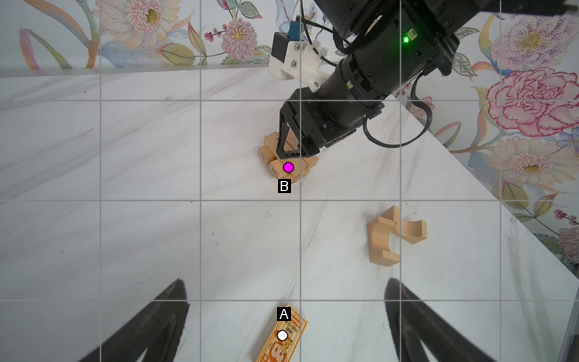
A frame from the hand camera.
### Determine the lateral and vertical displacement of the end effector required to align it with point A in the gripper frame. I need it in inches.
0.1 in left / 5.9 in down

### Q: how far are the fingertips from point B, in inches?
8.9 in

